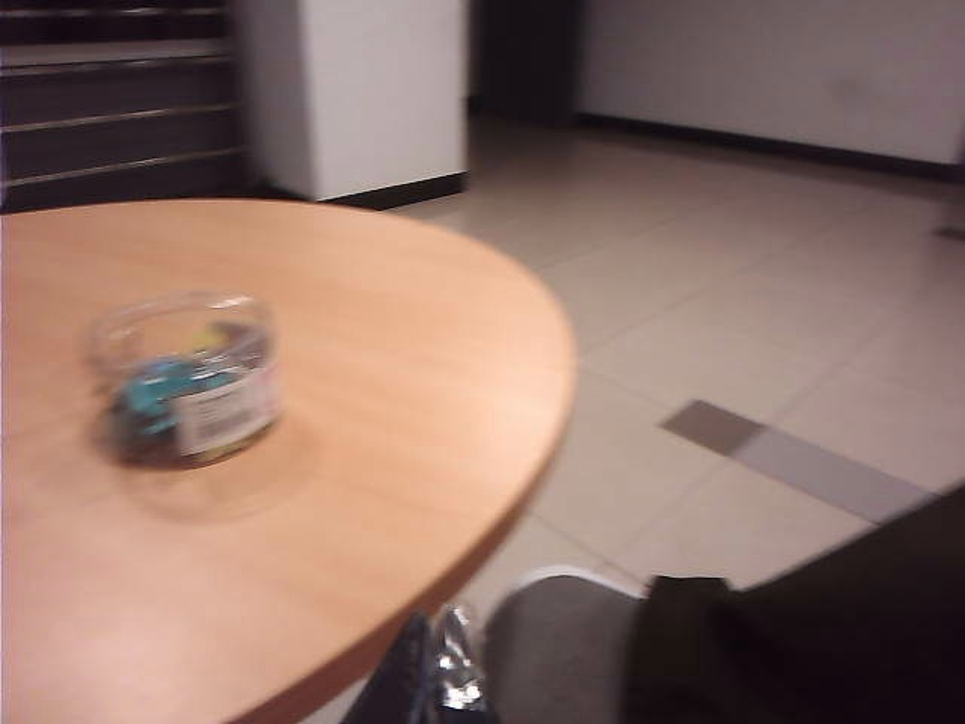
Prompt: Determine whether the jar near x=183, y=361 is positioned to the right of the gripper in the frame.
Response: no

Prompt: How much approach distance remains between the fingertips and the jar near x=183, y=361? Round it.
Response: approximately 27 cm

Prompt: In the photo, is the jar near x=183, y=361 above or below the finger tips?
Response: above

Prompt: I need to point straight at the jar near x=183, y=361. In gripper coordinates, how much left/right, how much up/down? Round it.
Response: left: 17 cm / down: 12 cm

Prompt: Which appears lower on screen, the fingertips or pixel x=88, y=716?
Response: pixel x=88, y=716

